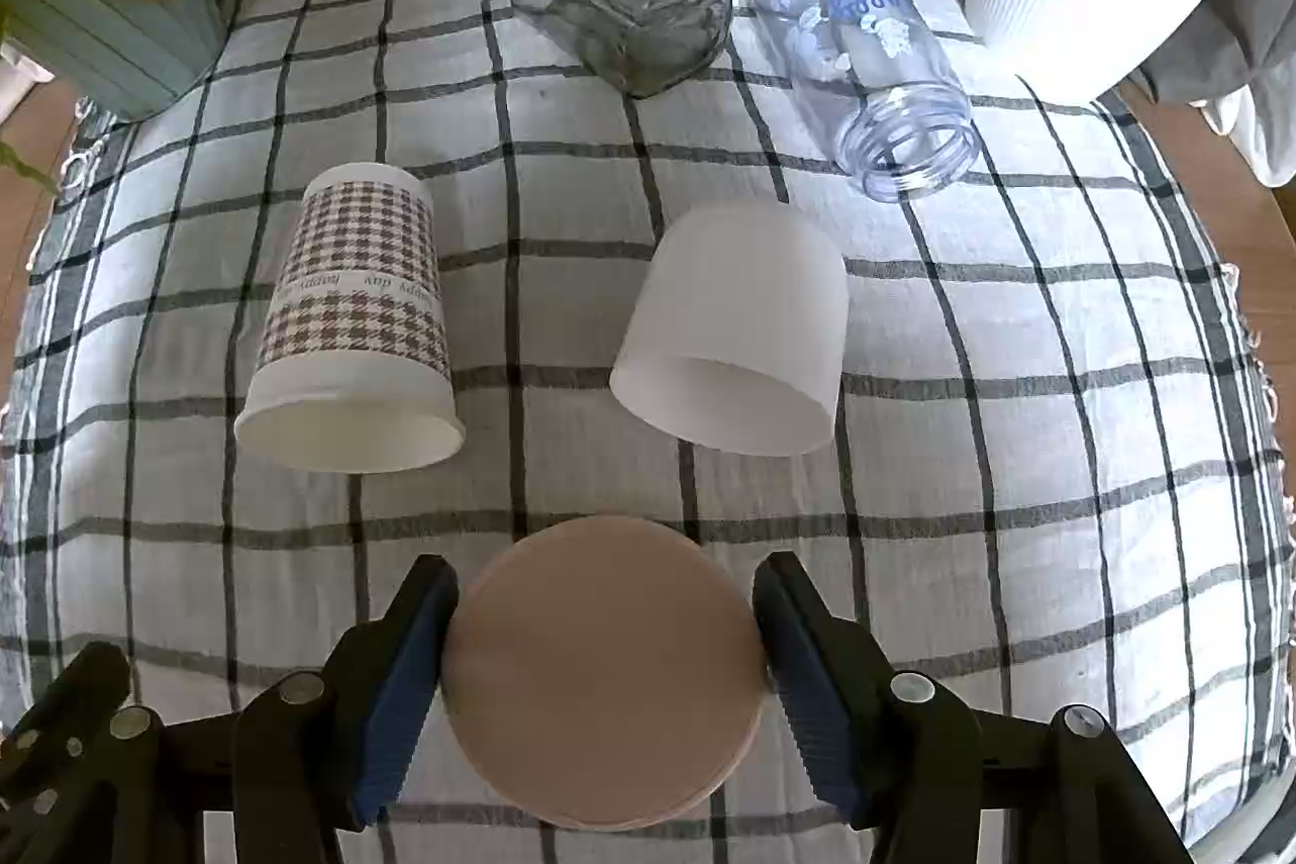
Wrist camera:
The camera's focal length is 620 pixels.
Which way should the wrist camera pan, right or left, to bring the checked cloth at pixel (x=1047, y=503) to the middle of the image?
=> right
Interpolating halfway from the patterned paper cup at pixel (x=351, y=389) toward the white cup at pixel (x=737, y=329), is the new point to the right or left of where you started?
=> right
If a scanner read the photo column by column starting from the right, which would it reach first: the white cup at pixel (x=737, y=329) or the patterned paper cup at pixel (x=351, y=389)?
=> the white cup
